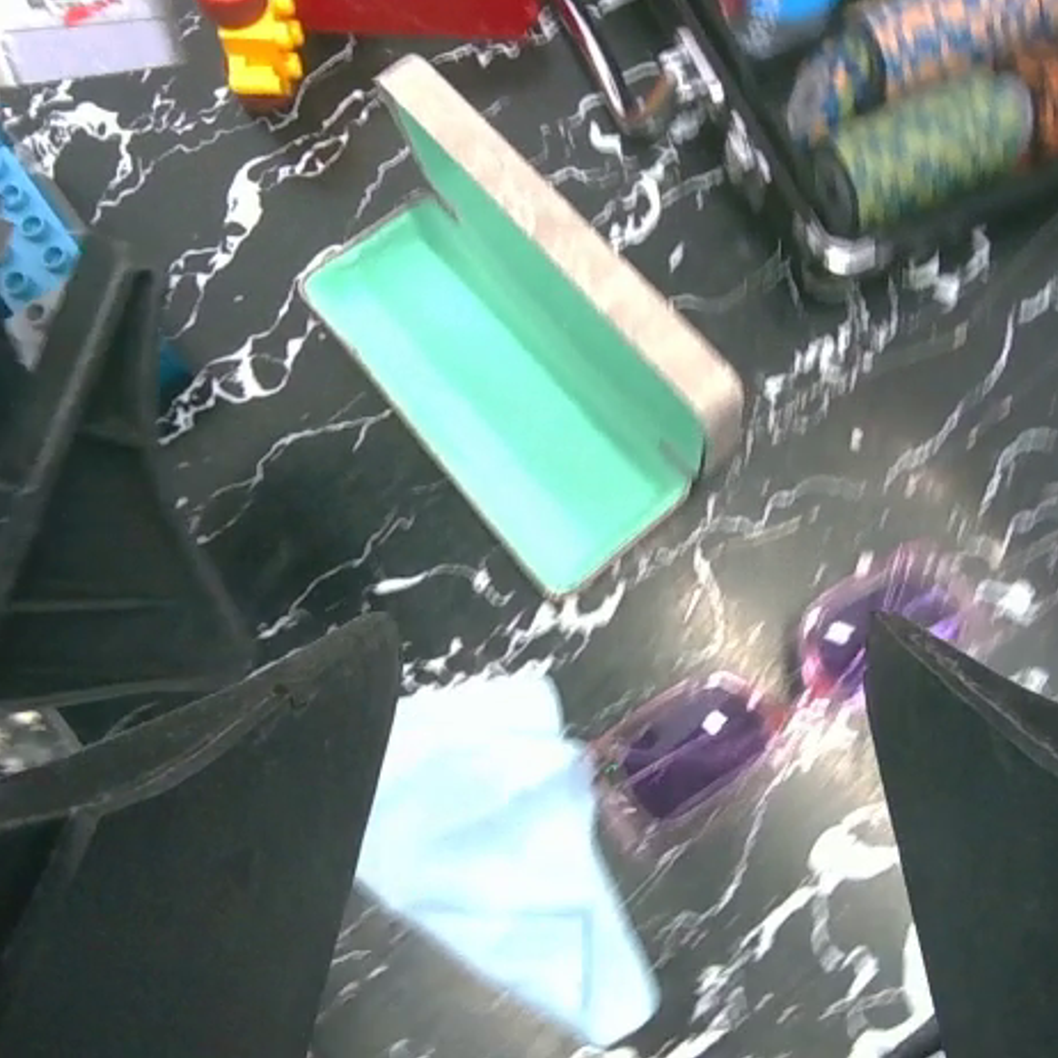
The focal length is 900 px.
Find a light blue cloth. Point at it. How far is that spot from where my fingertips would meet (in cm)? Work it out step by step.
Where the fingertips would meet: at (628, 639), depth: about 14.9 cm
Light blue cloth: at (482, 853), depth: about 30.4 cm
Forward = object depth - fingertip depth = 30.4 - 14.9 = 15.5 cm
Right of the fingertips: about -5.1 cm
Down from the fingertips: about 9.3 cm
Straight-line distance = sqrt(forward^2 + right^2 + down^2) = sqrt(15.5^2 + (-5.1)^2 + 9.3^2) = 18.8 cm
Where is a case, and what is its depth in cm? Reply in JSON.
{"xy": [711, 76], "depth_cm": 33.8}
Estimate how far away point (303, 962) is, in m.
0.108
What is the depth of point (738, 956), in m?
0.298
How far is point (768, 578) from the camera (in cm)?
32.9
